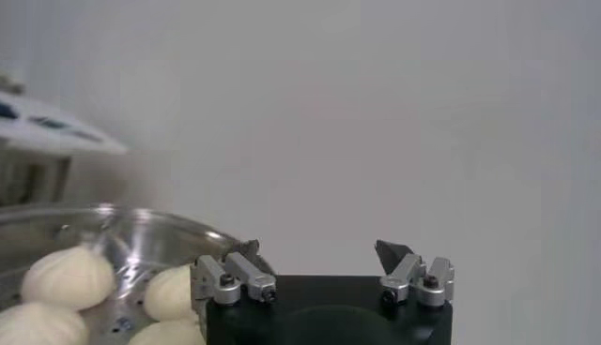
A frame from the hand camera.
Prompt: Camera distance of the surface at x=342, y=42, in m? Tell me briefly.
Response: The surface at x=342, y=42 lies at roughly 0.549 metres from the camera.

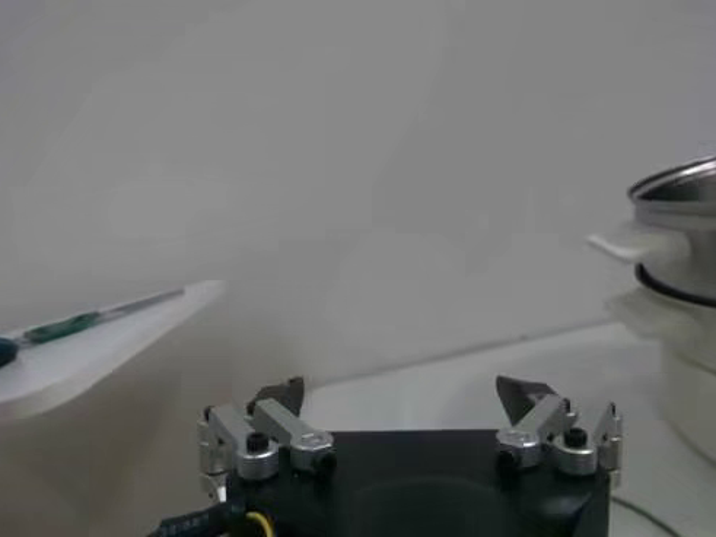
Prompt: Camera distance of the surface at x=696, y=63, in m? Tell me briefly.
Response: The surface at x=696, y=63 lies at roughly 0.600 metres from the camera.

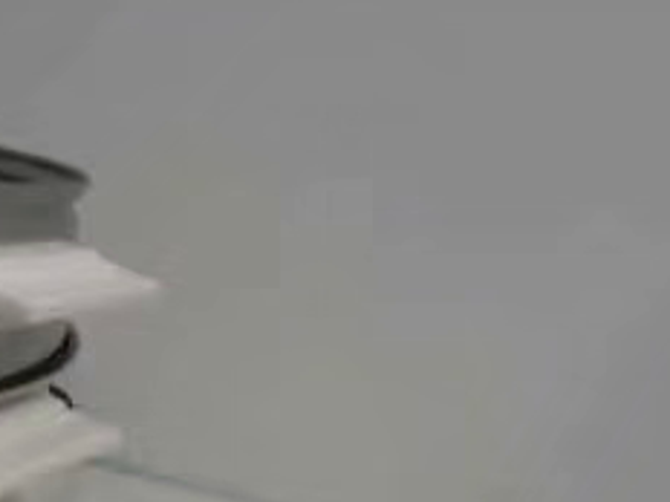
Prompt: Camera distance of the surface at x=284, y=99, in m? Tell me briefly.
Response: The surface at x=284, y=99 lies at roughly 0.647 metres from the camera.

